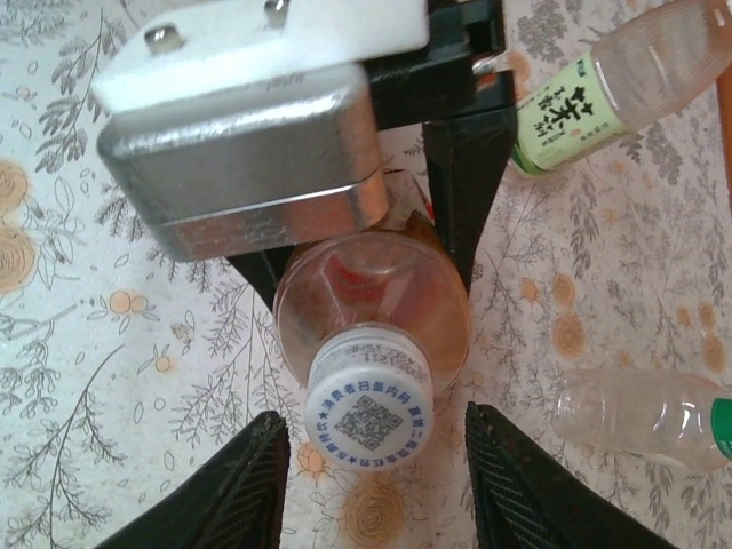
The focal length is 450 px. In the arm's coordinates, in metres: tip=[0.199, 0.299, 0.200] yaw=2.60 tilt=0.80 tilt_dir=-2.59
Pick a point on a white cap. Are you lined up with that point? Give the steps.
White cap: at (370, 405)
Spot straight below the gripper: (377, 427)
Offset right in the image ~ -0.003 m
Offset up in the image ~ 0.005 m
Image right, in the arm's axes = (cos(yaw), sin(yaw)) = (cos(2.60), sin(2.60)) = (-0.857, 0.516)
Image up, in the arm's axes = (-sin(yaw), cos(yaw)) = (-0.516, -0.857)
Move = offset right * image right + offset up * image up = -0.003 * (-0.857, 0.516) + 0.005 * (-0.516, -0.857) = (0.000, -0.006) m
New position = tip + move = (0.199, 0.299) + (0.000, -0.006) = (0.199, 0.293) m
Length of the move = sqrt(0.000**2 + (-0.006)**2) = 0.006 m
Lined up (within 0.02 m)? 0.006 < 0.02, so yes
